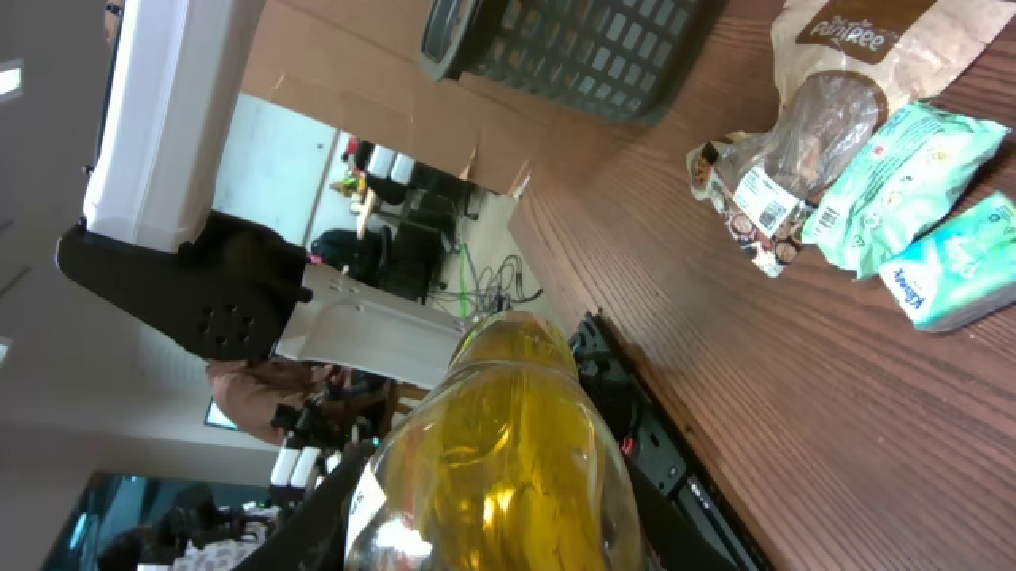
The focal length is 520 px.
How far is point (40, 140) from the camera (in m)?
3.240
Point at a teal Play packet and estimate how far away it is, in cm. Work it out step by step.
Location: (950, 276)
Edge pixels: (939, 228), (991, 312)
Span in the image = √((991 − 939)² + (312 − 228)²) = 99 px
Real span ≈ 5.4 cm
Distance from the camera = focal length × real span / span in the image = 520 × 5.4 / 99 = 28.4 cm
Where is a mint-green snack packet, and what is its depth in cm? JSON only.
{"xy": [897, 189], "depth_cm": 33.4}
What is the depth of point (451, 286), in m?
3.404
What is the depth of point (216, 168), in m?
0.313
